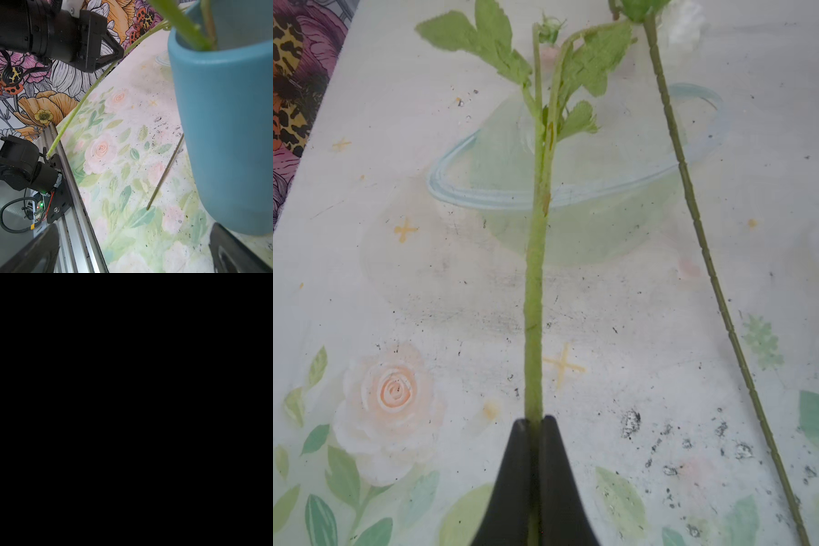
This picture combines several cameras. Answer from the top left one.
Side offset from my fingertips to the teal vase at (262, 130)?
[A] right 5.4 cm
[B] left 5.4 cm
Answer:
A
